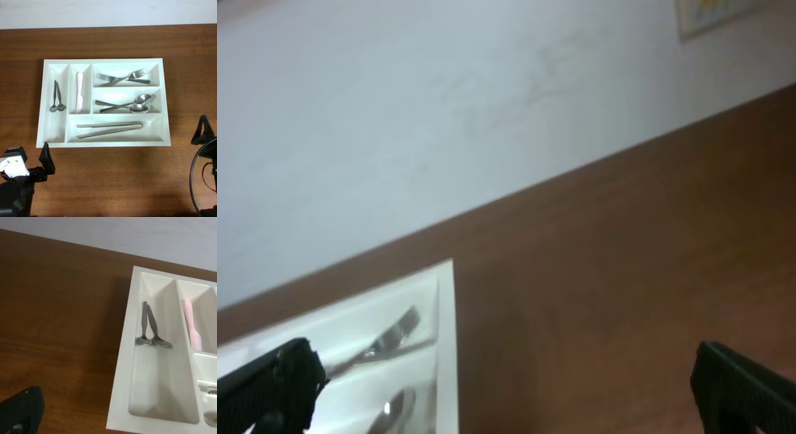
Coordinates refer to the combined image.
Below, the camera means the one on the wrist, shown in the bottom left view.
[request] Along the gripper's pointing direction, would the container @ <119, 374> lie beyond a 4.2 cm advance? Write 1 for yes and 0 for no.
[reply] 1
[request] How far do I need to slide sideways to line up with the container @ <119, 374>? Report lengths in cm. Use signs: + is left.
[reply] +1.9
